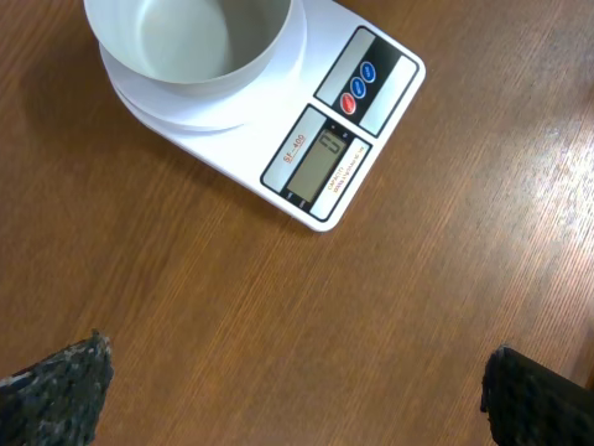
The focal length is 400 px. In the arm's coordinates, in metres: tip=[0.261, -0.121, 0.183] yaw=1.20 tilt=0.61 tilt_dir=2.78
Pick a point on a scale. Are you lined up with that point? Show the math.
Scale: at (291, 134)
Going straight down, the gripper lands at: (303, 313)
Error right in the image ~ -0.010 m
Error up in the image ~ 0.125 m
Image right, in the arm's axes = (cos(yaw), sin(yaw)) = (cos(1.20), sin(1.20)) = (0.362, 0.932)
Image up, in the arm's axes = (-sin(yaw), cos(yaw)) = (-0.932, 0.362)
Move = error right * image right + error up * image up = -0.010 * (0.362, 0.932) + 0.125 * (-0.932, 0.362) = (-0.120, 0.036) m
New position = tip + move = (0.261, -0.121) + (-0.120, 0.036) = (0.141, -0.085) m
Length of the move = sqrt((-0.120)**2 + 0.036**2) = 0.125 m
Lined up (within 0.02 m)? 0.125 >= 0.02, so no
